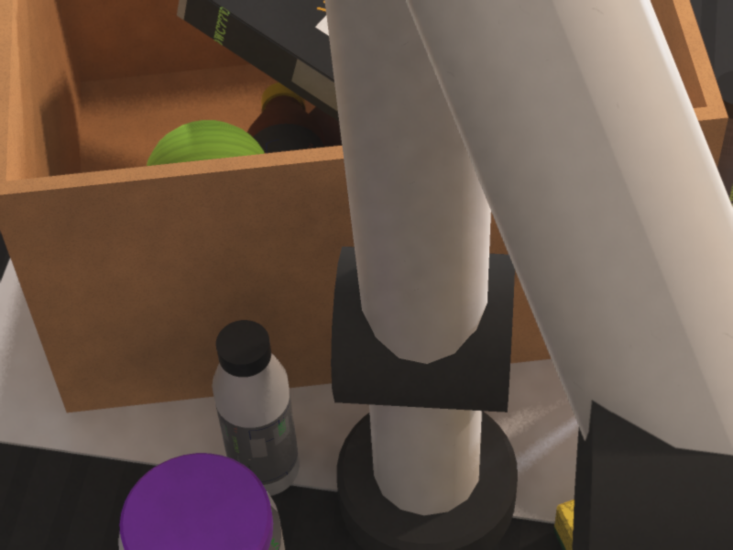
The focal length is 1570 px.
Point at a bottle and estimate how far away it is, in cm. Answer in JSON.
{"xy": [255, 405], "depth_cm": 89.0}
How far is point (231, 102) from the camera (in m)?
1.166
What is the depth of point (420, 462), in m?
0.871
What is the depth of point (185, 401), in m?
1.014
